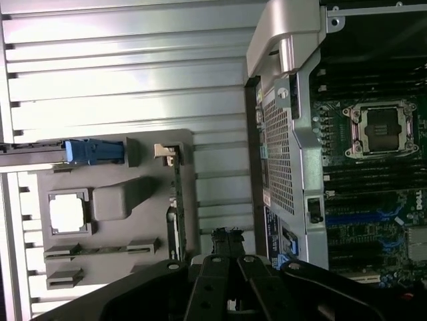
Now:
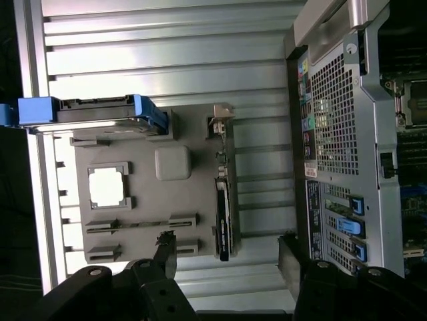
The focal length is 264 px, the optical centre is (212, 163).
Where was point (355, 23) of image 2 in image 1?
[285, 69]
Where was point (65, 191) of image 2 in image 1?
[29, 216]
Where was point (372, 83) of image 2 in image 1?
[304, 127]
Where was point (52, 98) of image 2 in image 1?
out of view
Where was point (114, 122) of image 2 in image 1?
[51, 165]
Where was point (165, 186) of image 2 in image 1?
hidden
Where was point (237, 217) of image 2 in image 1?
[198, 241]
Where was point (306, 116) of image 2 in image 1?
[262, 144]
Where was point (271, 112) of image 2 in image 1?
[234, 136]
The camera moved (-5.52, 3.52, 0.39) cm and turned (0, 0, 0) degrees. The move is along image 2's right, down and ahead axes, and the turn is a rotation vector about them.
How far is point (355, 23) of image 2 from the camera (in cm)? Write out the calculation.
Same point in image 1: (285, 69)
Lens distortion: small
Corrected for the turn = (285, 69) rotated by (0, 0, 0) degrees = (285, 69)
Shift in x = 285 − 355 = -70 px
Pixels from centre = 285 − 212 = 73 px
Depth = (focal length × move right − pixels from centre × move ahead) ÷ shift = (264 × (-5.52) − 73 × 0.39) ÷ (-70) = (-1457.28 − 28.47) ÷ (-70) = -1485.75 ÷ (-70) = 21.2 cm
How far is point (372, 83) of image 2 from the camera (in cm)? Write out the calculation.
Same point in image 1: (304, 127)
Lens distortion: small
Corrected for the turn = (304, 127) rotated by (0, 0, 0) degrees = (304, 127)
Shift in x = 304 − 372 = -68 px
Pixels from centre = 304 − 212 = 92 px
Depth = (focal length × move right − pixels from centre × move ahead) ÷ shift = (264 × (-5.52) − 92 × 0.39) ÷ (-68) = (-1457.28 − 35.88) ÷ (-68) = -1493.16 ÷ (-68) = 22.0 cm
